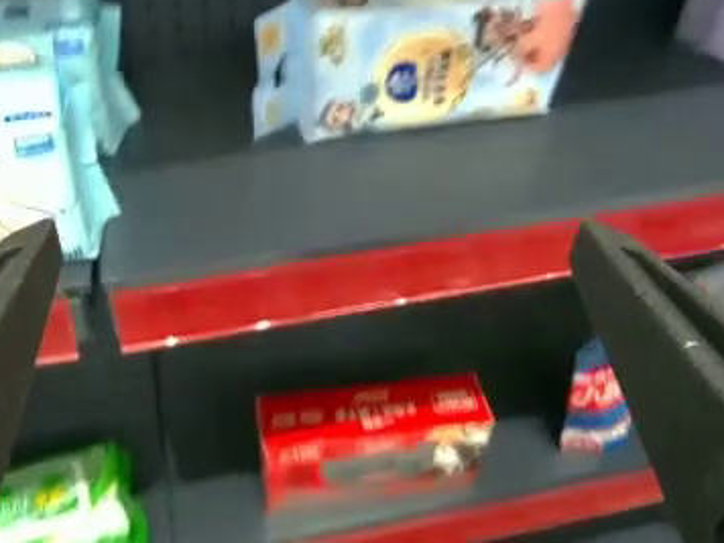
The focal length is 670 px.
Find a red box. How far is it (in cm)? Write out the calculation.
Location: (385, 440)
Edge pixels: (263, 453), (491, 427)
Span in the image = sqrt((491 - 263)**2 + (453 - 427)**2) = 229 px
True span ~ 23.7 cm
Distance = focal length * true span / span in the image = 670 * 23.7 / 229 = 69.3 cm
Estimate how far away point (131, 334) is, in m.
0.428
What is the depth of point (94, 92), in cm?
49.8
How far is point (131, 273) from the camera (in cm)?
42.9
